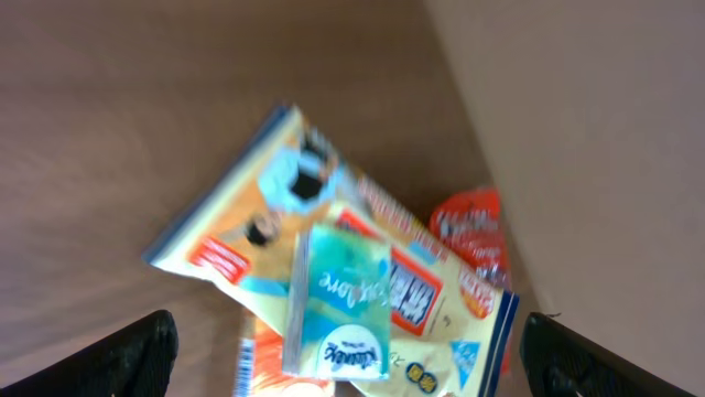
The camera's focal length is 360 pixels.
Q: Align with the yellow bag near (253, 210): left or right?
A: left
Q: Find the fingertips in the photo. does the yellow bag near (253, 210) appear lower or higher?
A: higher
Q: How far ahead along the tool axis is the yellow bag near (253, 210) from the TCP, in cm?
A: 11.6
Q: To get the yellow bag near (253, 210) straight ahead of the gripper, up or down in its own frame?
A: down
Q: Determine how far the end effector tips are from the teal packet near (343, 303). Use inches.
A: 3.6
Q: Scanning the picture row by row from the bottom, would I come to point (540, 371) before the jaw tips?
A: yes
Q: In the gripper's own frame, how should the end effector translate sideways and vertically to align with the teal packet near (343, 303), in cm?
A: 0.3 left, 5.5 down
